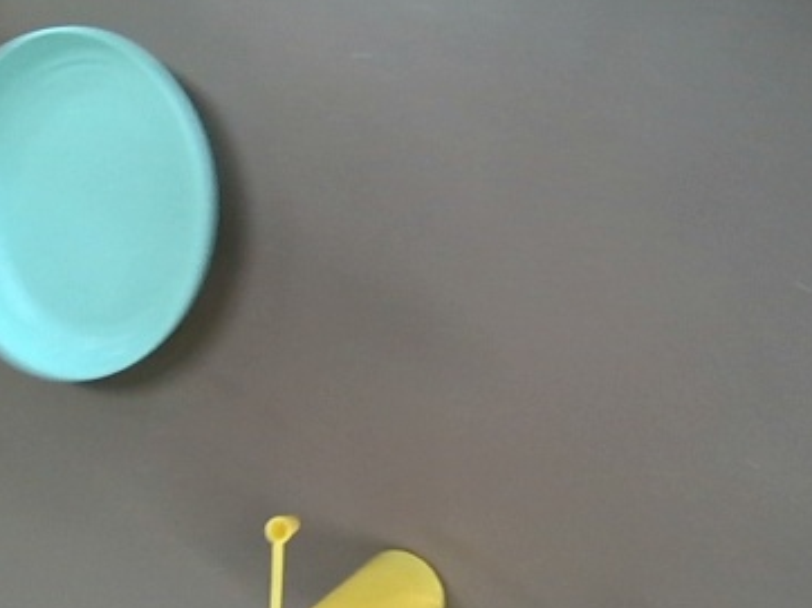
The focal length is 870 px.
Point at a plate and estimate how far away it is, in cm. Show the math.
Position in the image: (72, 171)
Edges: (72, 28), (72, 380)
Apparent span = 380 − 28 = 352 px
Physical span ≈ 19.8 cm
Depth = focal length × physical span / apparent span = 870 × 19.8 / 352 = 48.9 cm
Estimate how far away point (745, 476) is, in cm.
38.7
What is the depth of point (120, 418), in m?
0.52
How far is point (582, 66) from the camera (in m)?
0.40
